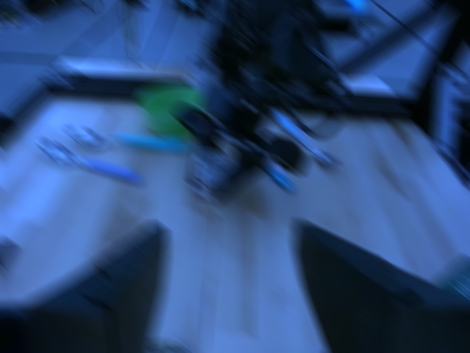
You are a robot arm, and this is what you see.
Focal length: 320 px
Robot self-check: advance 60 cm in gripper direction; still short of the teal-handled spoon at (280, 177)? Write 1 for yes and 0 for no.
0
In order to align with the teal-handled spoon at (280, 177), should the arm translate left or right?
right
